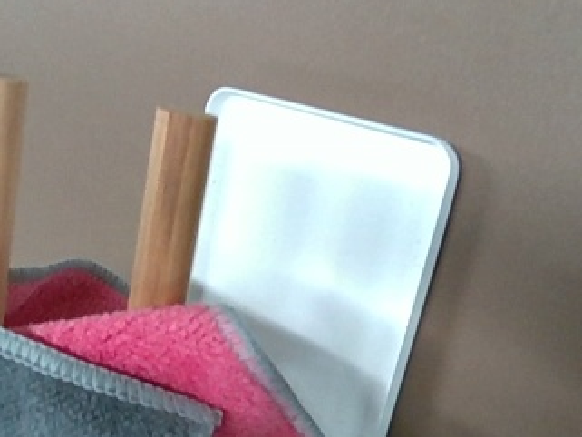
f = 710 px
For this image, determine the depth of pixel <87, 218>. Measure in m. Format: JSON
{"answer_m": 0.348}

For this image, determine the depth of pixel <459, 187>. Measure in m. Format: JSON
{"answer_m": 0.237}

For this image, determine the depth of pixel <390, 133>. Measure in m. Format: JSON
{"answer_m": 0.243}

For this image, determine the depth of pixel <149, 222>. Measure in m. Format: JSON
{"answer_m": 0.176}

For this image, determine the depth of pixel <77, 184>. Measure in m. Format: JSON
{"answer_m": 0.351}

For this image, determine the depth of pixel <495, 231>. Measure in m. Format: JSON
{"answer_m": 0.231}

